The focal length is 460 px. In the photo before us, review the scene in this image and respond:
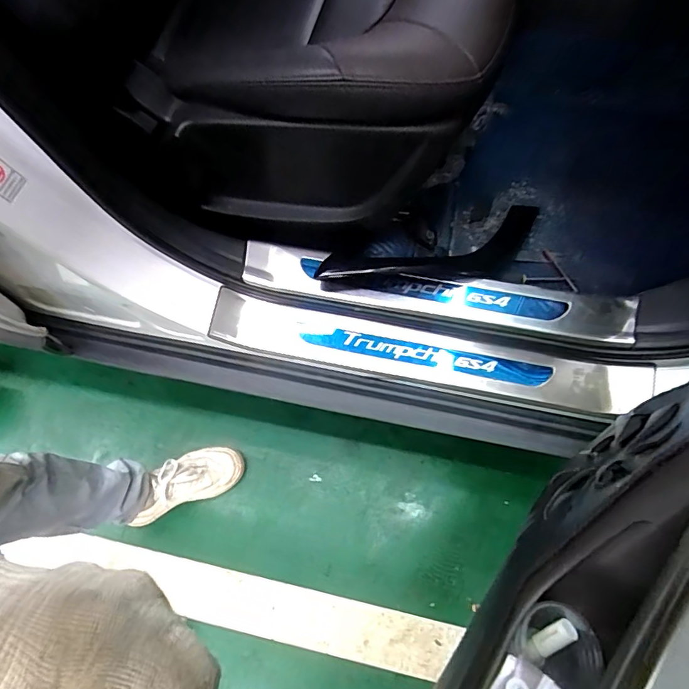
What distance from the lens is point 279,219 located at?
69.1 centimetres

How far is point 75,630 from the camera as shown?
17.7cm

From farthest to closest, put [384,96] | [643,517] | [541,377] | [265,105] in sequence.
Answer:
[541,377], [265,105], [384,96], [643,517]

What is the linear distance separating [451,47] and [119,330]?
2.079 ft

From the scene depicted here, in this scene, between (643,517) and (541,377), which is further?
(541,377)

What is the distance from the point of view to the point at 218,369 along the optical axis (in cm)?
77.8

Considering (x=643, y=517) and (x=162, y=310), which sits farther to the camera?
(x=162, y=310)

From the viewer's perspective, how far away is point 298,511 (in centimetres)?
98.8

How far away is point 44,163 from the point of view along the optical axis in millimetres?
507

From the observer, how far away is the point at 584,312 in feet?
2.064

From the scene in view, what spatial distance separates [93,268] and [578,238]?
75.8 cm

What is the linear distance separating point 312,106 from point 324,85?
3.2 centimetres

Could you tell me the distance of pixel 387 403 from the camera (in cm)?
74.1

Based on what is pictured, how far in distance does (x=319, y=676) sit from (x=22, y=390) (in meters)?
0.924

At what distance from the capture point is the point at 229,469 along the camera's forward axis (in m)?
0.983

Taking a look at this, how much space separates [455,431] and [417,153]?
1.355 feet

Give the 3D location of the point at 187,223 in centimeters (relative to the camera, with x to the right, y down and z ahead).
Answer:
(-22.6, -17.5, 66.2)

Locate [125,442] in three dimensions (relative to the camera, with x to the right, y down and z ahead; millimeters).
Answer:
(-511, 228, 1070)

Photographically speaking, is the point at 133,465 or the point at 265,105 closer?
the point at 265,105

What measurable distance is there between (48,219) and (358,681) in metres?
0.927

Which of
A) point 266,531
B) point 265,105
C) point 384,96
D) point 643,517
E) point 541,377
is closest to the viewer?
point 643,517

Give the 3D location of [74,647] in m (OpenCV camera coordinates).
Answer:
(-0.102, 0.115, 0.174)

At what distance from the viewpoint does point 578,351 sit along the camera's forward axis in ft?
2.093
